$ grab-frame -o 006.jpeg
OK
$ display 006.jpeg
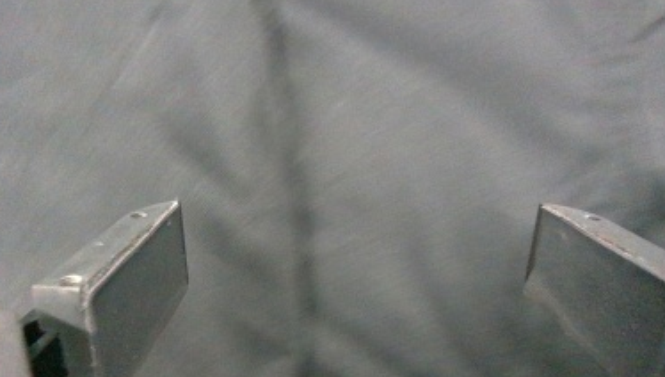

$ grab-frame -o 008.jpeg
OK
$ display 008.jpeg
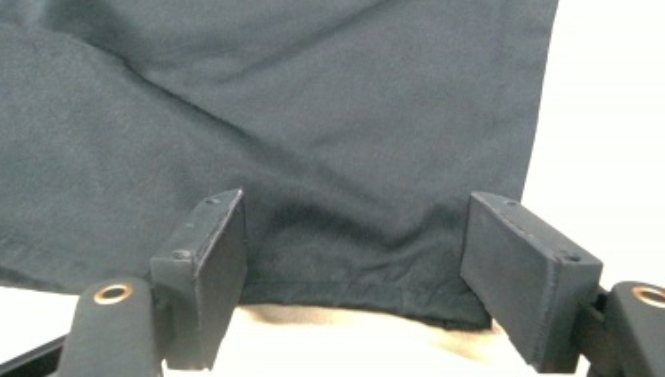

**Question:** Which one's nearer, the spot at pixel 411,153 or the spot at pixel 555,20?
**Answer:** the spot at pixel 411,153

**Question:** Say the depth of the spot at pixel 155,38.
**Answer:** 158 mm

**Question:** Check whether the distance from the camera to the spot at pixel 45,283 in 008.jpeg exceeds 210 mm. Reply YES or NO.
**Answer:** NO

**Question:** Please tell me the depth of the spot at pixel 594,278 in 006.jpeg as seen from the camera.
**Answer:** 77 mm

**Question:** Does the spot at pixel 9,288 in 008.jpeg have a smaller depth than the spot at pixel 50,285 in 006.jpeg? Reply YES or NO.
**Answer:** NO

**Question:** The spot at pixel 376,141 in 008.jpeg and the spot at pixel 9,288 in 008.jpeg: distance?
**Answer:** 136 mm

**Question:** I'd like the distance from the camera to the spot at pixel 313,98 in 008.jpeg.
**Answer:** 144 mm

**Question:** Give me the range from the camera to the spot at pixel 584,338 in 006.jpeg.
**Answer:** 80 mm

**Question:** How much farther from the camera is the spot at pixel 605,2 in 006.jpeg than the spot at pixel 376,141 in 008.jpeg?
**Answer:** 42 mm

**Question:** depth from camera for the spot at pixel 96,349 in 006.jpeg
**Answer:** 61 mm

